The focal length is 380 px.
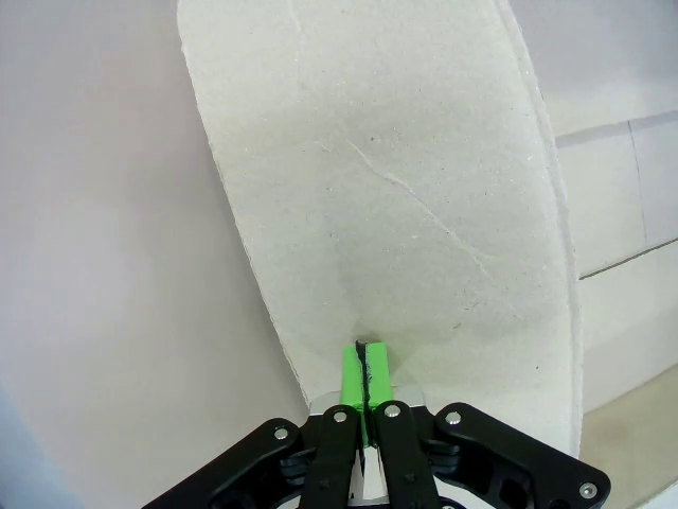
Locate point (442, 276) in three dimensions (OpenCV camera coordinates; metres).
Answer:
(0.039, 0.006, 0.139)

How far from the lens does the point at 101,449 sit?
28.3 cm

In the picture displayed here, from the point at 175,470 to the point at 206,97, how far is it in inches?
11.92

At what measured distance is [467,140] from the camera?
0.123m

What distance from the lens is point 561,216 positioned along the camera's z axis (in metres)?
0.124

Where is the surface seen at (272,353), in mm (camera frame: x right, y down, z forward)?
(-42, 62, 245)

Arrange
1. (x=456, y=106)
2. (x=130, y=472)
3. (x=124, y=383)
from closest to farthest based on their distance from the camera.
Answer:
(x=456, y=106) < (x=124, y=383) < (x=130, y=472)

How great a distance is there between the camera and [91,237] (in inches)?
9.07

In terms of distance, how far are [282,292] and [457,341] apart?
0.073 meters

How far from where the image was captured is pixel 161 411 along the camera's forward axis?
0.866ft

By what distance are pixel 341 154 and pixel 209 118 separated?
5.4cm

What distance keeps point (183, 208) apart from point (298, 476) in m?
0.179

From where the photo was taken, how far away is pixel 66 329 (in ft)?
0.822

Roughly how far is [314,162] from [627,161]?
0.716ft

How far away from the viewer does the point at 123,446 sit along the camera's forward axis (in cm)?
27.9

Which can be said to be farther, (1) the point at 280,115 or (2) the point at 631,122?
(2) the point at 631,122

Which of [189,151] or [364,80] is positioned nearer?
[364,80]

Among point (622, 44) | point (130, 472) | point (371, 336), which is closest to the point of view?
point (371, 336)

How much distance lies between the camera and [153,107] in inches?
8.17

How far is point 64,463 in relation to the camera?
0.976 ft

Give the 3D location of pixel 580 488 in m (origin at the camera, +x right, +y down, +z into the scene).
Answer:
(0.054, 0.051, 0.062)

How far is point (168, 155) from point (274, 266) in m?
0.122

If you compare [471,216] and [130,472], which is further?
[130,472]
